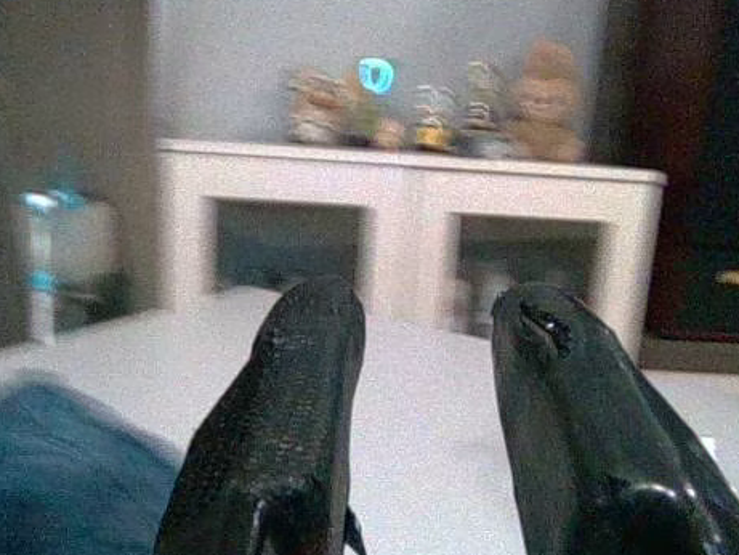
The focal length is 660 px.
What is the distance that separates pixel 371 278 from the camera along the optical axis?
1019mm

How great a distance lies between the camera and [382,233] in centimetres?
100.5

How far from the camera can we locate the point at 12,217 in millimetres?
1212

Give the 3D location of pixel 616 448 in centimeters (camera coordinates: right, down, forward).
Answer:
(2.4, 1.6, 6.3)

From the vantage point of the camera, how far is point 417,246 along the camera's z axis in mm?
1011

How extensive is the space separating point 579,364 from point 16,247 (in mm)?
1341

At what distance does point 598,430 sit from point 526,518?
2.2 centimetres

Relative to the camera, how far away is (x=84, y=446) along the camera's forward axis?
322 mm

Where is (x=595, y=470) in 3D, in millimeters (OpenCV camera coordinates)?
(21, 18, 62)

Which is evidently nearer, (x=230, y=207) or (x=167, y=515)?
(x=167, y=515)

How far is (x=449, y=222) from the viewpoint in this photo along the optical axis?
100.6cm

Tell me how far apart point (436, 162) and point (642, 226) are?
1.104 feet

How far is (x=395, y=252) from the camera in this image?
1.012 meters

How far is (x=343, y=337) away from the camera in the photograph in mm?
81

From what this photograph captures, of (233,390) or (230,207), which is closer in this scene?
(233,390)

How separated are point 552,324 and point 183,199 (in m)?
0.955

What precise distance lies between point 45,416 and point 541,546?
33.5 centimetres

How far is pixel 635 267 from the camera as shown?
102.3 centimetres

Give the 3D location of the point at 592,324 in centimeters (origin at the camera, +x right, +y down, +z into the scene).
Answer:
(2.8, 0.6, 8.1)

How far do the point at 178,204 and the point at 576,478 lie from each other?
3.199 feet
